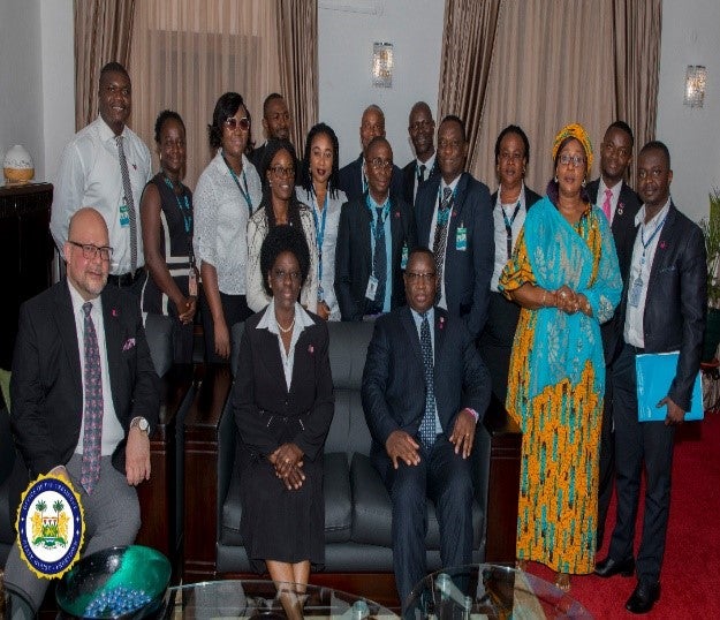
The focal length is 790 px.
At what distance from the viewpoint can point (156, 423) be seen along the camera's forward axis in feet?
10.4

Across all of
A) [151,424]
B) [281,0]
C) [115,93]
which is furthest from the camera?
[281,0]

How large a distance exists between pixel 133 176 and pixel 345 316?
1.42 meters

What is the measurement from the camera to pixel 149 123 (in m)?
6.39

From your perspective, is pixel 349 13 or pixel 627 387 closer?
pixel 627 387

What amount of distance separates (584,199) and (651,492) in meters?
1.33

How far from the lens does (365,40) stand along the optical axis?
21.6 feet

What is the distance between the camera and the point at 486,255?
13.7ft

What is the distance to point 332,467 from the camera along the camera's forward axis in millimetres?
3646

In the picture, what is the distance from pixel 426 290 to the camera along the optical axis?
11.7ft

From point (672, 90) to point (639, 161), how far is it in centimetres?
409

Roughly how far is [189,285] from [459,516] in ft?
6.59

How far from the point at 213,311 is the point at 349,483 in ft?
4.00

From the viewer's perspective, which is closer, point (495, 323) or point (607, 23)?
point (495, 323)

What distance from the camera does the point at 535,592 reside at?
2.74m

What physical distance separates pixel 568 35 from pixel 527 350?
14.1 ft

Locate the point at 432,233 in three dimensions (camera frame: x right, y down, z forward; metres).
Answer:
(0.40, -0.42, 4.37)

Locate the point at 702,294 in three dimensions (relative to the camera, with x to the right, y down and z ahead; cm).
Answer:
(142, -6, 329)

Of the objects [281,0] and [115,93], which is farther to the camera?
[281,0]

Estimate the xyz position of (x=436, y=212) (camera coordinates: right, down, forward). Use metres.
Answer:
(0.42, -0.54, 4.38)

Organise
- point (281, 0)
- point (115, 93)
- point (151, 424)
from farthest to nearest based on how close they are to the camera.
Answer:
point (281, 0)
point (115, 93)
point (151, 424)

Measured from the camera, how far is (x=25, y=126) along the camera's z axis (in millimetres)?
5793

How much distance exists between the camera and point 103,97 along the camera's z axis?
4.33 meters
